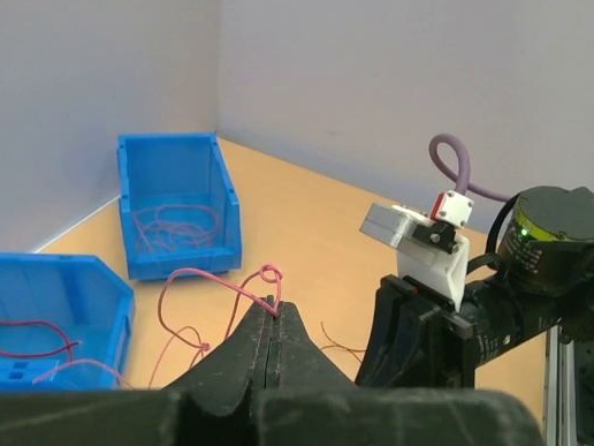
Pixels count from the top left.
Q: Does the blue divided bin at (179, 205) stay within the width that fits between gripper fingers opened to 0.06 meters? Write 1 for yes and 0 for no.
A: 0
Q: In this photo, with respect to the blue plastic bin at (74, 293), does the blue divided bin at (179, 205) appear left or right?
A: Right.
Q: Relative to where the blue divided bin at (179, 205) is, is the blue plastic bin at (74, 293) farther from the lens or closer to it?
A: Closer.
Q: Looking from the blue plastic bin at (74, 293) in the image, is the blue divided bin at (179, 205) up or down?
A: Up.
